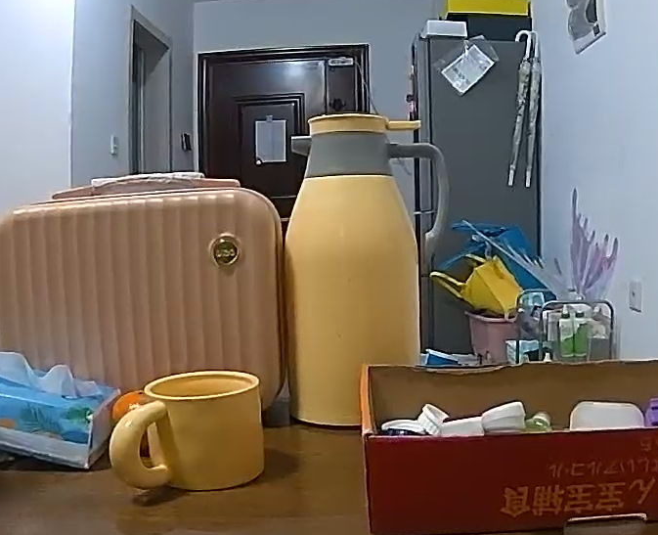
the spot at pixel [201, 493] distance from viewpoint ... 0.55 meters
the spot at pixel [23, 396] camera distance ... 0.60 meters
distant one of the spot at pixel [474, 166], the spot at pixel [213, 4] ... the spot at pixel [213, 4]
the spot at pixel [166, 516] observed depth ... 0.50 meters
distance from the spot at pixel [50, 391] to the spot at pixel [474, 166] ... 2.87 meters
more remote of the spot at pixel [50, 391] and the spot at pixel [474, 450] ... the spot at pixel [50, 391]
